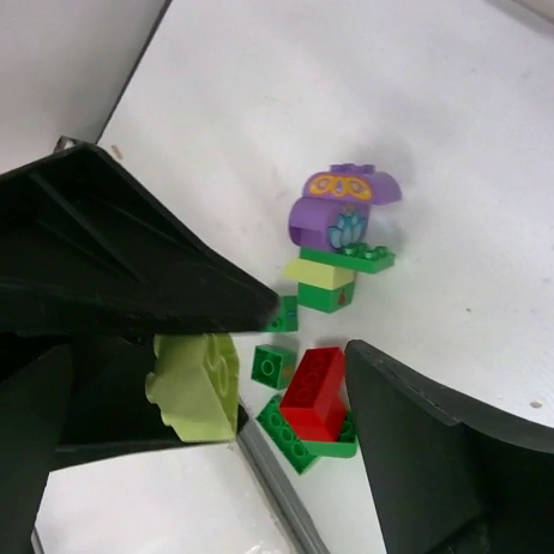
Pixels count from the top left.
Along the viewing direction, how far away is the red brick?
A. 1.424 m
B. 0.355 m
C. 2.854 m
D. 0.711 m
B.
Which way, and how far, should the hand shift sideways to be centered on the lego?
Left by 0.003 m
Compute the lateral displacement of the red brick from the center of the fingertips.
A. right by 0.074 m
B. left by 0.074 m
A.
